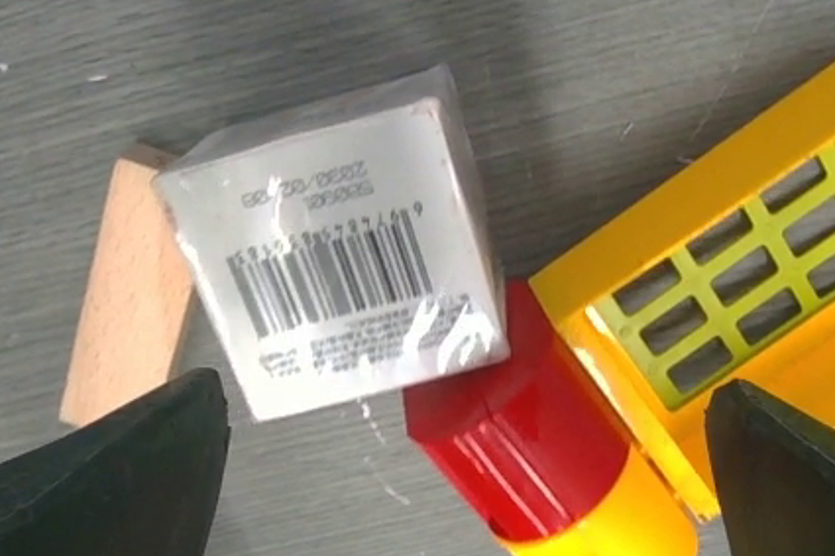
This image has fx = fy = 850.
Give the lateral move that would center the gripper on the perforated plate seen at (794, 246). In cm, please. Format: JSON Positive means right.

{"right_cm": 8.4}

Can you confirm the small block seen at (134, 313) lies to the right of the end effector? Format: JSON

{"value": false}

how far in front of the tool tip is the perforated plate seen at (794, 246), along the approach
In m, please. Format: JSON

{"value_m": 0.067}

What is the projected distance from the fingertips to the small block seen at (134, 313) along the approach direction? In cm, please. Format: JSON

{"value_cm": 4.8}

